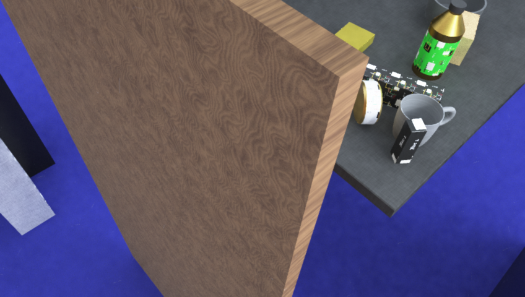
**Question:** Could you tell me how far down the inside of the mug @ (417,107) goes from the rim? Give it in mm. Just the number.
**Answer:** 69

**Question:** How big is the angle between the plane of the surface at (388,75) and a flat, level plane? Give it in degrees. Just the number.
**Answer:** 0

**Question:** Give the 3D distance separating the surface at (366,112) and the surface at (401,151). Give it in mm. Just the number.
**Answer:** 97

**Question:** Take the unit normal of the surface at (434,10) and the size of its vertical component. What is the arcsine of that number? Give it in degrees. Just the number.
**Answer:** 5

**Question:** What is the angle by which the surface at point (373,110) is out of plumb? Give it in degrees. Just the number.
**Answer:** 26

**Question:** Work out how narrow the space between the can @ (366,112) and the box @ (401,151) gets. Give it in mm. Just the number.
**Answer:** 54

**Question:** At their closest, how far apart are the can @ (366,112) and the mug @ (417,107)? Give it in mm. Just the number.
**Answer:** 31

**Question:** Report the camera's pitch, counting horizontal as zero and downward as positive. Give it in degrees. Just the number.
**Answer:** 53

